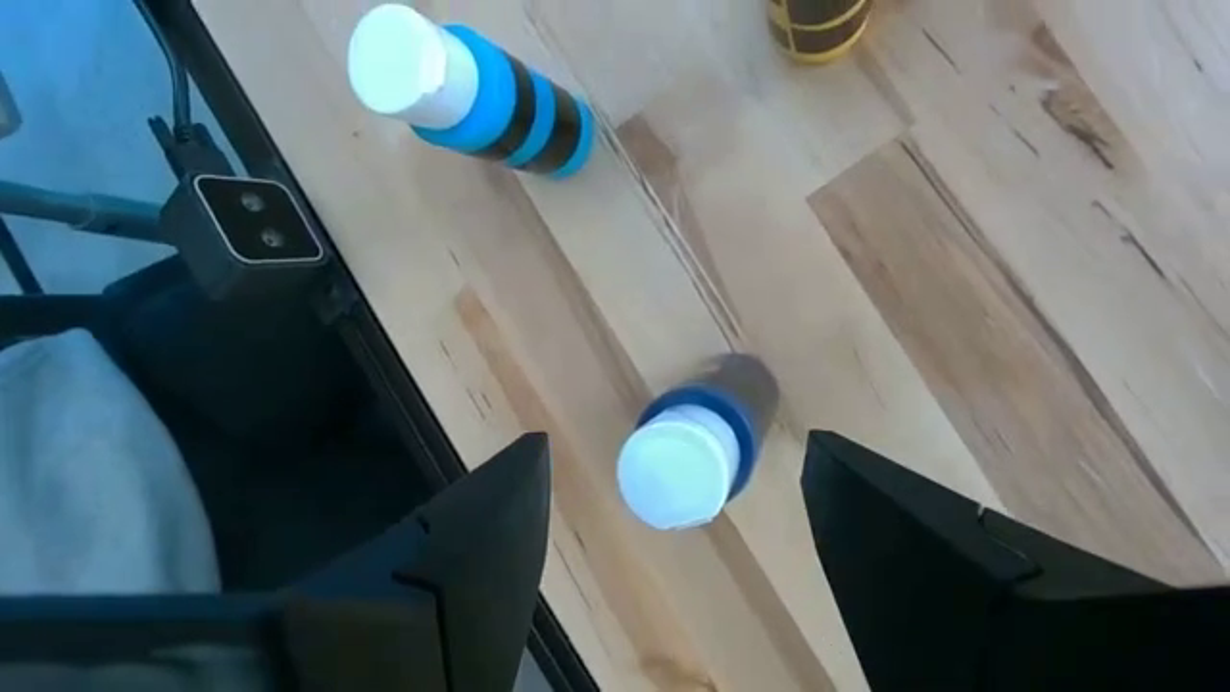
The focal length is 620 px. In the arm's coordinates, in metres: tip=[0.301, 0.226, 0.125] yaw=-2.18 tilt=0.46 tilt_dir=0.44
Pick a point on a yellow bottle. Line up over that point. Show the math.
Yellow bottle: at (817, 29)
Spot straight below the gripper: (792, 355)
Error right in the picture ~ 0.008 m
Error up in the picture ~ 0.103 m
Picture right, in the arm's axes = (cos(yaw), sin(yaw)) = (cos(-2.18), sin(-2.18)) = (-0.572, -0.820)
Picture up, in the arm's axes = (-sin(yaw), cos(yaw)) = (0.820, -0.572)
Move = error right * picture right + error up * picture up = 0.008 * (-0.572, -0.820) + 0.103 * (0.820, -0.572) = (0.080, -0.065) m
Target = tip + move = (0.301, 0.226) + (0.080, -0.065) = (0.381, 0.161) m
Length of the move = sqrt(0.080**2 + (-0.065)**2) = 0.103 m
Lined up before the move (within 0.02 m)? 0.103 >= 0.02, so no
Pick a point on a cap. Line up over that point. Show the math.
Cap: at (681, 450)
Spot straight below the gripper: (792, 355)
Error right in the picture ~ -0.010 m
Error up in the picture ~ -0.010 m
Picture right, in the arm's axes = (cos(yaw), sin(yaw)) = (cos(-2.18), sin(-2.18)) = (-0.572, -0.820)
Picture up, in the arm's axes = (-sin(yaw), cos(yaw)) = (0.820, -0.572)
Move = error right * picture right + error up * picture up = -0.010 * (-0.572, -0.820) + (-0.010) * (0.820, -0.572) = (-0.002, 0.014) m
Target = tip + move = (0.301, 0.226) + (-0.002, 0.014) = (0.299, 0.240) m
Length of the move = sqrt((-0.002)**2 + 0.014**2) = 0.014 m
Lined up before the move (within 0.02 m)? 0.014 < 0.02, so yes
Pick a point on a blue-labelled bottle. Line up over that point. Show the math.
Blue-labelled bottle: at (437, 77)
Spot straight below the gripper: (792, 355)
Error right in the picture ~ -0.076 m
Error up in the picture ~ 0.080 m
Picture right, in the arm's axes = (cos(yaw), sin(yaw)) = (cos(-2.18), sin(-2.18)) = (-0.572, -0.820)
Picture up, in the arm's axes = (-sin(yaw), cos(yaw)) = (0.820, -0.572)
Move = error right * picture right + error up * picture up = -0.076 * (-0.572, -0.820) + 0.080 * (0.820, -0.572) = (0.109, 0.017) m
Target = tip + move = (0.301, 0.226) + (0.109, 0.017) = (0.410, 0.243) m
Length of the move = sqrt(0.109**2 + 0.017**2) = 0.110 m
Lined up before the move (within 0.02 m)? 0.110 >= 0.02, so no
